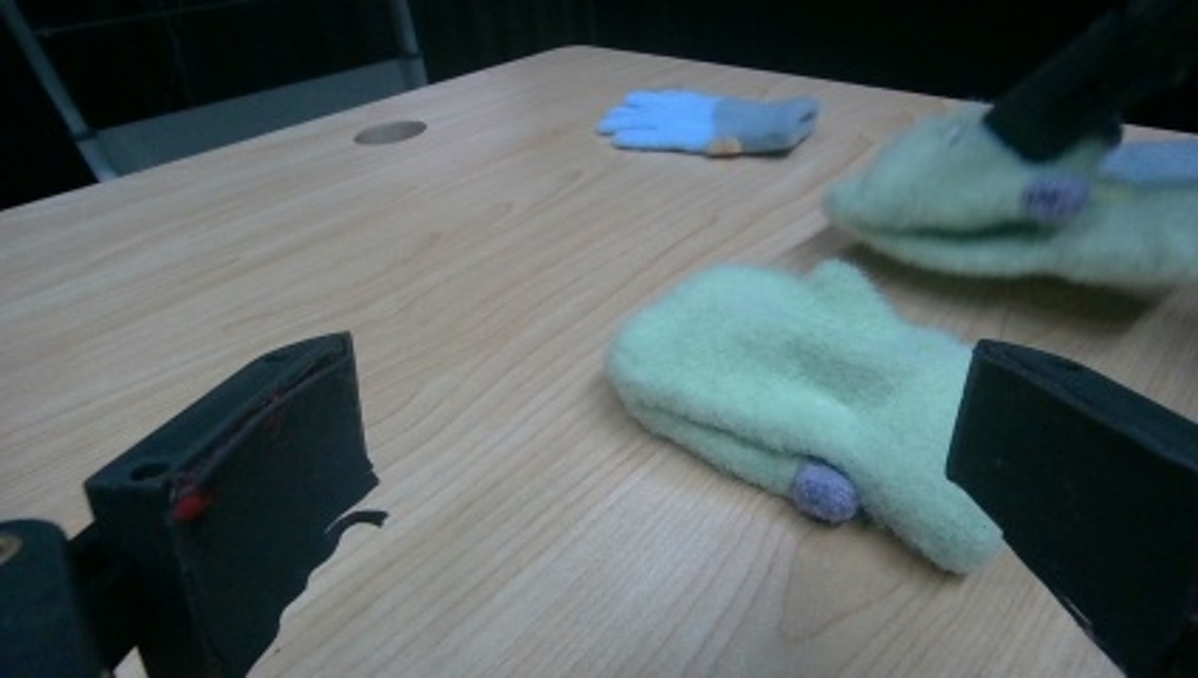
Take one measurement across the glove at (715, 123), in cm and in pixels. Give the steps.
True size ≈ 12.5 cm
Endpoints: (606, 118), (812, 128)
Size in pixels = √((812 − 606)² + (128 − 118)²) = 206 px
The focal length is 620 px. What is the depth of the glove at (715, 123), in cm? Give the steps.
Depth = focal length × true size / size in pixels = 620 × 12.5 / 206 = 37.6 cm
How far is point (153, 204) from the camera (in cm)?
35.5
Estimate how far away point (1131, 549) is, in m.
0.065
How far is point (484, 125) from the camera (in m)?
0.422
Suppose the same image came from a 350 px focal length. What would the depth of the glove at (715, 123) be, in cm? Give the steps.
Depth = focal length × true size / size in pixels = 350 × 12.5 / 206 = 21.2 cm
